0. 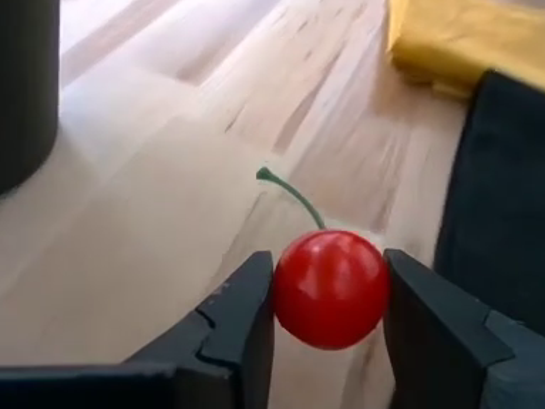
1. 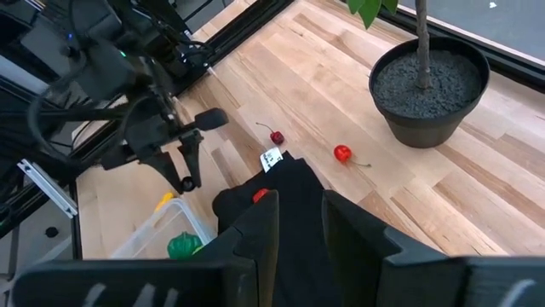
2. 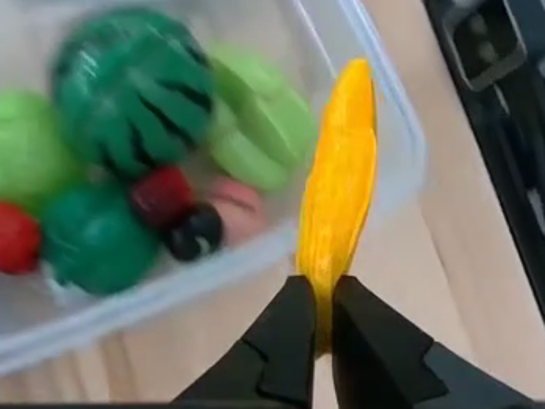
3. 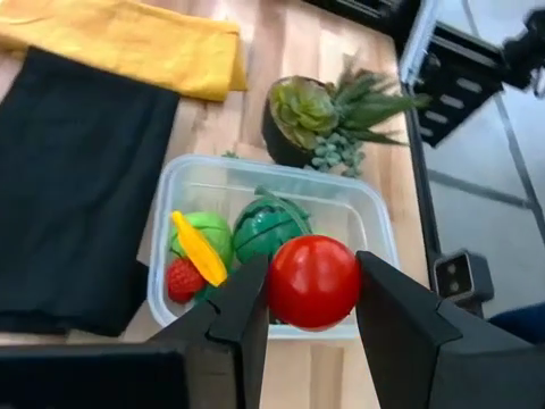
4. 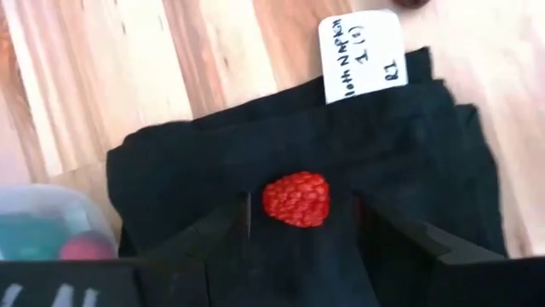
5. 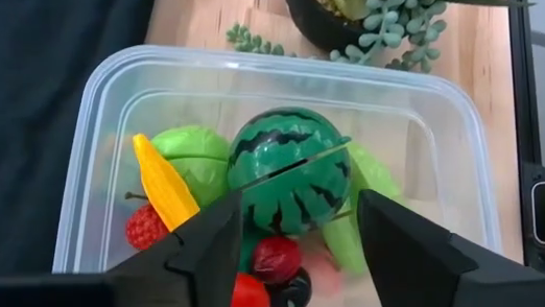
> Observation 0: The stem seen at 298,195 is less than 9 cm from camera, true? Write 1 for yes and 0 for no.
0
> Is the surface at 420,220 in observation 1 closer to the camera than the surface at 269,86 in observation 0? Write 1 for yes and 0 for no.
0
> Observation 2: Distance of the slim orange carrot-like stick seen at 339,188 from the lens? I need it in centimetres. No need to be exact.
approximately 11 cm
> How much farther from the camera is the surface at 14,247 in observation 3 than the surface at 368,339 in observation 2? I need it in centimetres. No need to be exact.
19 cm
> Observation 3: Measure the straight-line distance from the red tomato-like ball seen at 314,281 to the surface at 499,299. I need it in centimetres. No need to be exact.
approximately 182 cm
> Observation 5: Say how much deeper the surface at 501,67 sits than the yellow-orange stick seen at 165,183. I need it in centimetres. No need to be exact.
approximately 12 cm
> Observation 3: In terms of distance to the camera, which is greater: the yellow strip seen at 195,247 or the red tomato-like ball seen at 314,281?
the yellow strip
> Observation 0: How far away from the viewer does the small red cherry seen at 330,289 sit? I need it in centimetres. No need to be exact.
approximately 9 cm
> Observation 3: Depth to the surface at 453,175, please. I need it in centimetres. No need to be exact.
approximately 186 cm
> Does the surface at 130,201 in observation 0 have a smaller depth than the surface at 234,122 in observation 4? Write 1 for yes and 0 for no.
0
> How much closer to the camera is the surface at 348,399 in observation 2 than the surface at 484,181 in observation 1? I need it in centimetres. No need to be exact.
24 cm
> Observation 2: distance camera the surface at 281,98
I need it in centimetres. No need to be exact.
approximately 22 cm
